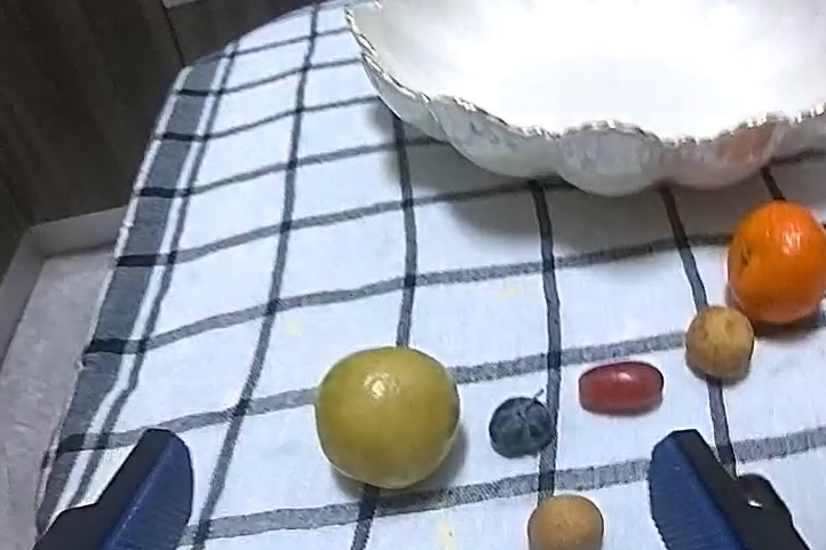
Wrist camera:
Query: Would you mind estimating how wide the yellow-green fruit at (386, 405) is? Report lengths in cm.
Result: 4.4 centimeters
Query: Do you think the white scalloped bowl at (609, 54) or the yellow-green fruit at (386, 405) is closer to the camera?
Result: the yellow-green fruit
